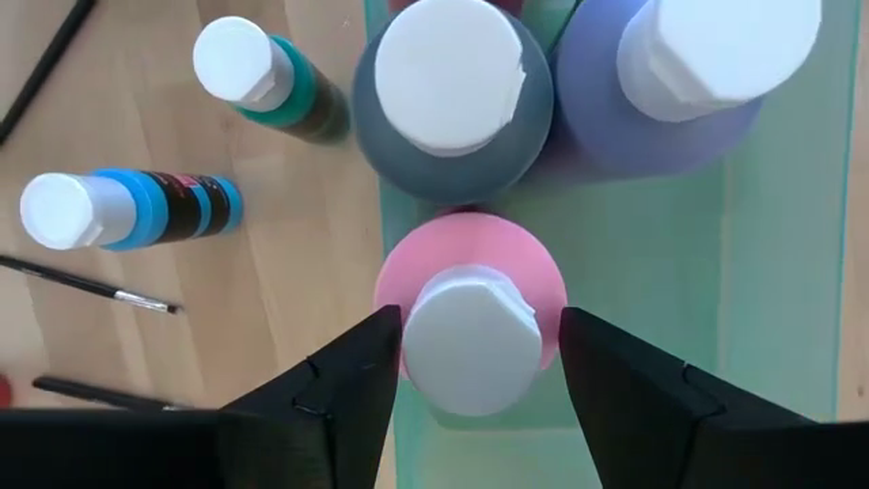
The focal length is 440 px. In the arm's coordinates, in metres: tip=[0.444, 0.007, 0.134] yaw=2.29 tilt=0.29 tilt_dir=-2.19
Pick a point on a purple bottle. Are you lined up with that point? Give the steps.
Purple bottle: pixel (668, 68)
Going straight down, the gripper lands at: (479, 325)
Error right in the image ≈ 0.033 m
Error up in the image ≈ 0.052 m
Image right, in the arm's axes = (cos(yaw), sin(yaw)) = (cos(2.29), sin(2.29)) = (-0.659, 0.752)
Image up, in the arm's axes = (-sin(yaw), cos(yaw)) = (-0.752, -0.659)
Move = error right × image right + error up × image up = 0.033 × (-0.659, 0.752) + 0.052 × (-0.752, -0.659) = (-0.061, -0.009) m
Goal = tip + move = (0.444, 0.007) + (-0.061, -0.009) = (0.383, -0.002) m
Distance to move = √((-0.061)² + (-0.009)²) = 0.062 m
Lined up (within 0.02 m)? 0.062 ≥ 0.02, so no
